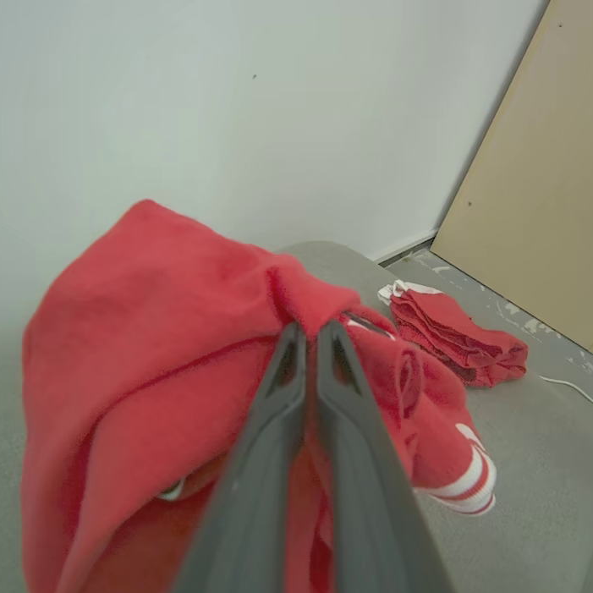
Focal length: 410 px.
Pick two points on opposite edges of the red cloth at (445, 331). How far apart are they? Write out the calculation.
Actual span ≈ 17.9 cm
Endpoints: (392, 298), (518, 377)
Span in pixels = √((518 - 392)² + (377 - 298)²) = 149 px
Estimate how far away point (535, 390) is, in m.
0.511
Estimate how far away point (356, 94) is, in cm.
71.8
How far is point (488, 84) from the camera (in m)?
1.053
